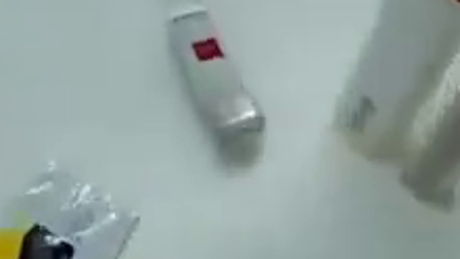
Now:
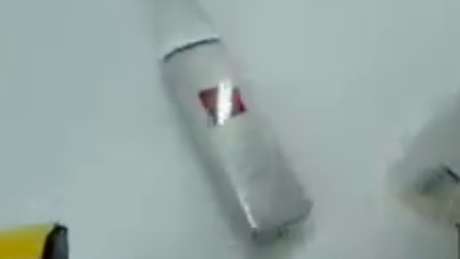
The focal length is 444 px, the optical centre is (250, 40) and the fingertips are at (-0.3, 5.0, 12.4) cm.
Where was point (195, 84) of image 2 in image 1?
[190, 39]
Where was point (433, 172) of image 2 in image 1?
[358, 104]
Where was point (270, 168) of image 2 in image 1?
[235, 91]
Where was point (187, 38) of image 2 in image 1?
[184, 10]
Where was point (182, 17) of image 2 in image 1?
out of view
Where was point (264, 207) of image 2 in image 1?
[227, 117]
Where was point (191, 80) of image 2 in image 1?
[187, 36]
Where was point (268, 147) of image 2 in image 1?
[235, 78]
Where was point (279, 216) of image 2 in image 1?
[238, 123]
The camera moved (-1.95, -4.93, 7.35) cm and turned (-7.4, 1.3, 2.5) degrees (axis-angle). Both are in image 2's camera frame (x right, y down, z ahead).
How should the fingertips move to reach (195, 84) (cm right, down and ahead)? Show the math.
Match in image 1: (190, 39)
Lens distortion: small
Without the rotation = (190, 39) rotated by (7.4, -1.3, -2.5) degrees = (178, -16)
Shift in y = -16 - 84 = -100 px
Pixels from centre = -16 - 40 = -56 px
Depth = (focal length * move down - pixels from centre * move ahead) / shift = (444 * (-4.93) - (-56) * 7.35) / (-100) = (-2188.92 - (-411.6)) / (-100) = -1777.32 / (-100) = 17.8 cm
Right of the camera = (x - centre x) * depth / focal length = (195 - 250) * 17.8 / 444 = -2.2 cm
Down from the camera = (y - centre y) * depth / focal length = (84 - 40) * 17.8 / 444 = 1.8 cm
From the fingertips = (right, down, depth) - fingertips = (-2.2, 1.8, 17.8) - (-0.3, 5.0, 12.4) = (-1.9, -3.2, 5.4) cm
Would the fingertips close on that exact spot? no
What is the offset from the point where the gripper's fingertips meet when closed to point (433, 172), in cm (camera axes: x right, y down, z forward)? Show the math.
Match in image 1: (358, 104)
Lens distortion: too large to triangulate
Depth by eye ~ 15.5 cm
Right of the camera ~ 7.0 cm
Down from the camera ~ 5.1 cm
From the fingertips = (right, down, depth) - fingertips = (7.0, 5.1, 15.5) - (-0.3, 5.0, 12.4) = (7.3, 0.1, 3.1) cm
Would the fingertips close on that exact spot? no
